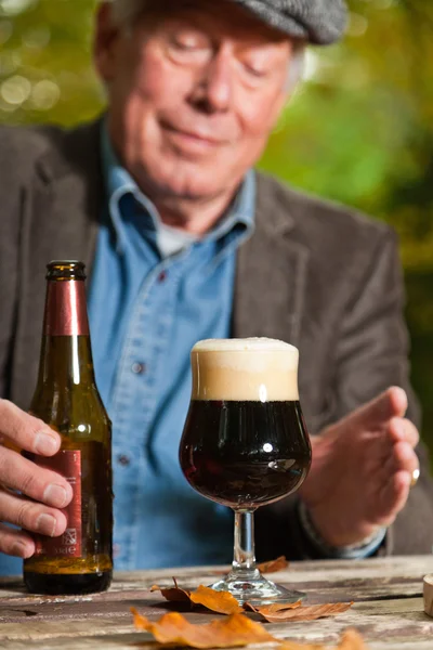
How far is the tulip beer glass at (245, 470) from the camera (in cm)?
109.8
